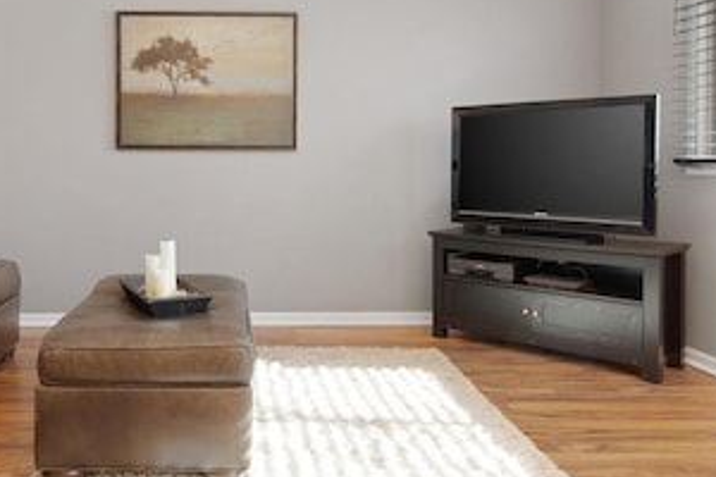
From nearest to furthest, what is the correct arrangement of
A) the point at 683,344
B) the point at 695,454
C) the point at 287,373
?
the point at 695,454 < the point at 287,373 < the point at 683,344

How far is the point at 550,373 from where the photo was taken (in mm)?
3239

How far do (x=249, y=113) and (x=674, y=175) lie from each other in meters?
2.18

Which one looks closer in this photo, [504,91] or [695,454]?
[695,454]

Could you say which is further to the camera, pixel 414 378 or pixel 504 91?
pixel 504 91

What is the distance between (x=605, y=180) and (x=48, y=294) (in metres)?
2.98

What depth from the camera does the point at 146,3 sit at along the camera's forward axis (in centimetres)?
343

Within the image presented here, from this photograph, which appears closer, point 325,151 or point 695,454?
point 695,454

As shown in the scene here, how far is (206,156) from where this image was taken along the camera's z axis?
11.9 ft

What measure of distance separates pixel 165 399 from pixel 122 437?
0.54 ft

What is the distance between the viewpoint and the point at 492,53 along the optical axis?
3.94m

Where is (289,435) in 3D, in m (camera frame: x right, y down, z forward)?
(-0.26, 0.66, 2.28)

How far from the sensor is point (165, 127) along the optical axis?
139 inches

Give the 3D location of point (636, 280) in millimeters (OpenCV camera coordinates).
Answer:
(1275, 172, 3518)

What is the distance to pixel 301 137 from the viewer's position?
12.3 ft

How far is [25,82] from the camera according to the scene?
332 centimetres

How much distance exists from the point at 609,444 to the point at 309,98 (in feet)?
7.33

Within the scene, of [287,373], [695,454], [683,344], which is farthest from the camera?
[683,344]

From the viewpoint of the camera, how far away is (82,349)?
5.69 ft

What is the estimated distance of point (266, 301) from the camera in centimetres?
380

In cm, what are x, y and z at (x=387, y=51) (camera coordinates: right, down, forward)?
(15, -111, 380)

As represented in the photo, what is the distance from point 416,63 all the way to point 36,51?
2.22 meters

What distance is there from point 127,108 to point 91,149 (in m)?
0.32
